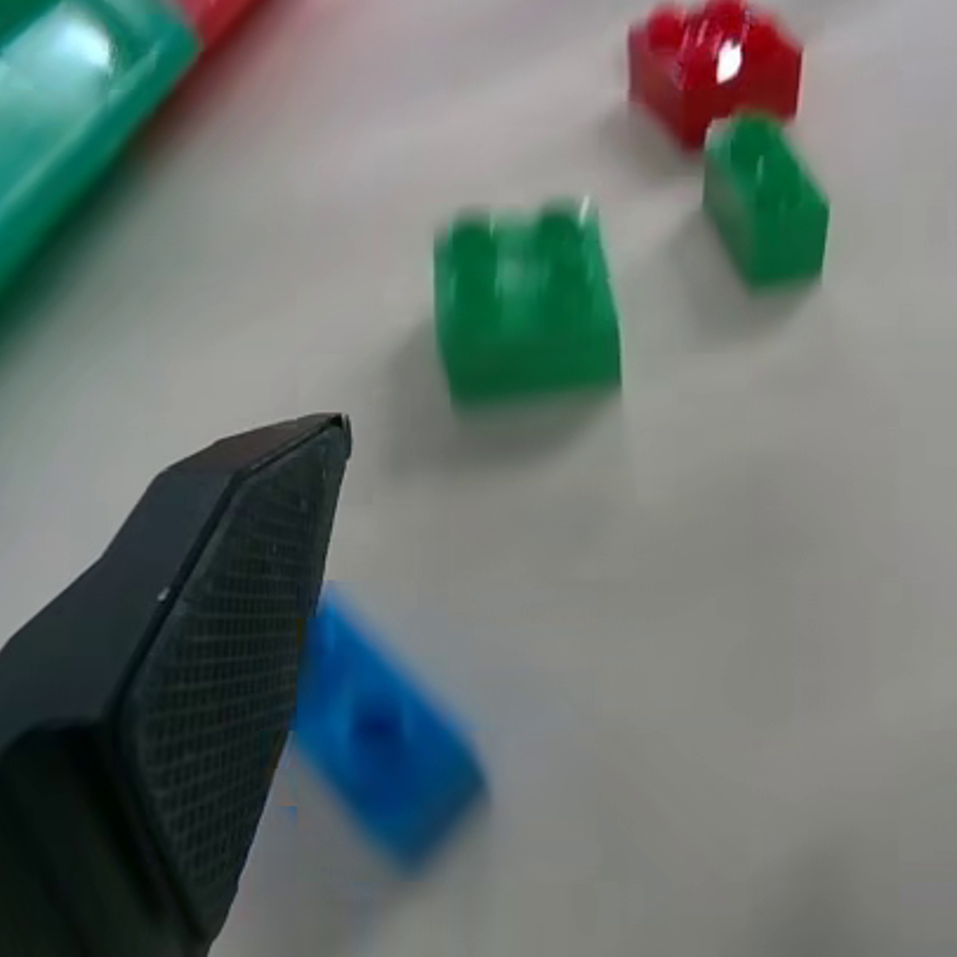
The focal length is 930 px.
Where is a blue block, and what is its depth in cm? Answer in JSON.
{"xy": [383, 731], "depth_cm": 11.3}
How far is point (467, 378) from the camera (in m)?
0.171
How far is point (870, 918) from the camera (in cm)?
10.3
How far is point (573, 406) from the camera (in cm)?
17.5
